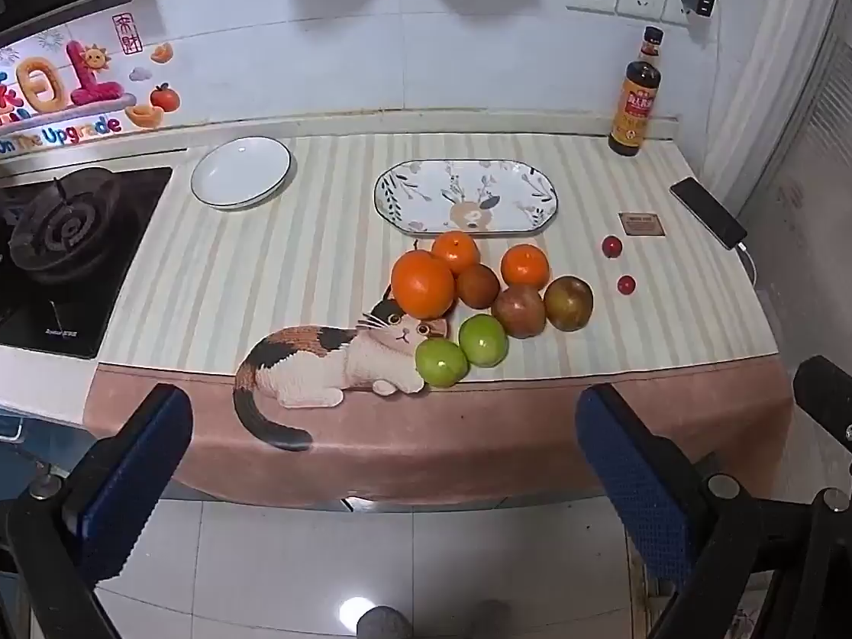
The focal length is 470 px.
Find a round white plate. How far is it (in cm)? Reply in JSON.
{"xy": [240, 173], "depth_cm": 78.3}
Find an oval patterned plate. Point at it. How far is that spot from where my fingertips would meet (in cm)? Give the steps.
Where the fingertips would meet: pixel (379, 371), depth ≈ 13.1 cm
Oval patterned plate: pixel (430, 197), depth ≈ 71.6 cm
Ahead = object depth - fingertip depth = 71.6 - 13.1 = 58.5 cm
Right of the fingertips ≈ 7.8 cm
Down from the fingertips ≈ -11.5 cm
Total distance = sqrt(ahead^2 + right^2 + down^2) = sqrt(58.5^2 + 7.8^2 + (-11.5)^2) = 60.1 cm
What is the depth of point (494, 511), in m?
1.082
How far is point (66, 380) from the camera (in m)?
0.543
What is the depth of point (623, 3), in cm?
60.9
